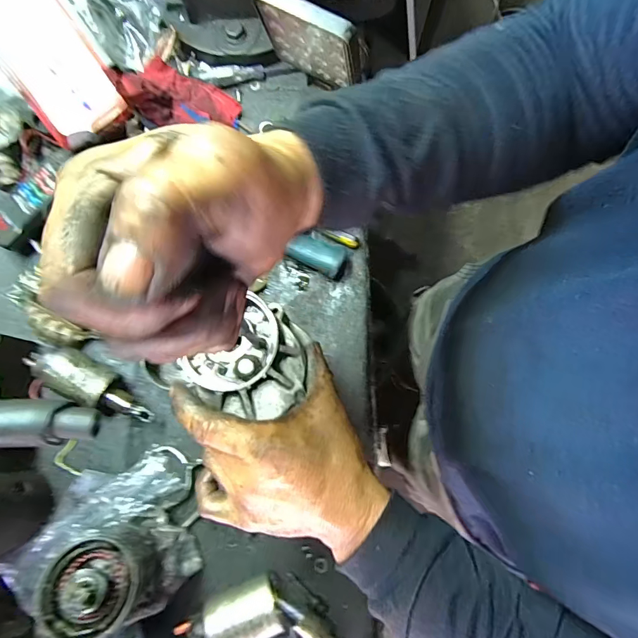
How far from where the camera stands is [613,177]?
0.701 feet

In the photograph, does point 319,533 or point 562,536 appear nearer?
point 562,536

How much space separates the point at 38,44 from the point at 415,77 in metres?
0.473

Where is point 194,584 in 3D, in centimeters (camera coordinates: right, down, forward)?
(-13.8, 29.1, 46.8)

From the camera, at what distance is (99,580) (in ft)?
1.149

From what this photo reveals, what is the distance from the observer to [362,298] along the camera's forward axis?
53.4 cm

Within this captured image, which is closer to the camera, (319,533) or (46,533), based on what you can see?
(319,533)

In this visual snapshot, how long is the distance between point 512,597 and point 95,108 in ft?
2.008

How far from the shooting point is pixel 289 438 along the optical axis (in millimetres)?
283

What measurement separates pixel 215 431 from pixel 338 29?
13.36 inches

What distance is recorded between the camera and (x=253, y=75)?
0.576m

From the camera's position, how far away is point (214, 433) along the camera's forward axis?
0.273 m

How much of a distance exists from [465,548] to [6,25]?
0.683 meters

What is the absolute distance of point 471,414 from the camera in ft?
1.006

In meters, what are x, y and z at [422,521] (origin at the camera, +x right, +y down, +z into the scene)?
(0.072, 0.140, 0.297)

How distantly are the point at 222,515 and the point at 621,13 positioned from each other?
387mm

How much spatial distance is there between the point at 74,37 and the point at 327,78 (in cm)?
30.0

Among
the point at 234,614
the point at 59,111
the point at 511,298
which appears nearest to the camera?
the point at 511,298

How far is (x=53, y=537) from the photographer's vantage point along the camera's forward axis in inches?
17.79

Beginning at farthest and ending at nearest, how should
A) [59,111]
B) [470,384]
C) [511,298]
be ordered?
[59,111] → [470,384] → [511,298]

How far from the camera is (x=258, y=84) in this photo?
58.0cm

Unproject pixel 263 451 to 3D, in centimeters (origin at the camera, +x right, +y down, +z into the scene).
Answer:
(-3.6, 8.6, 27.3)

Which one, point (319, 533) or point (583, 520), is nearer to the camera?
point (583, 520)
